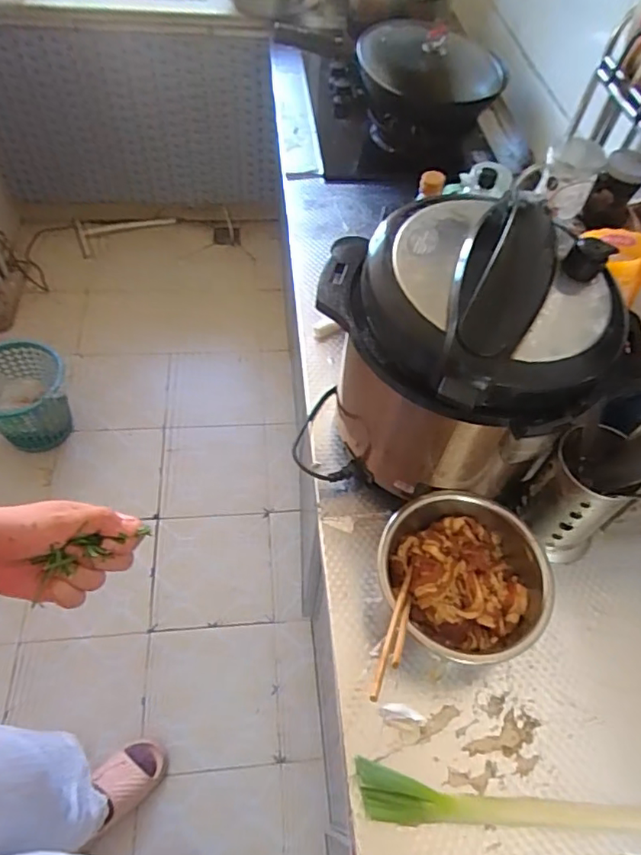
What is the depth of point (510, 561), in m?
0.60
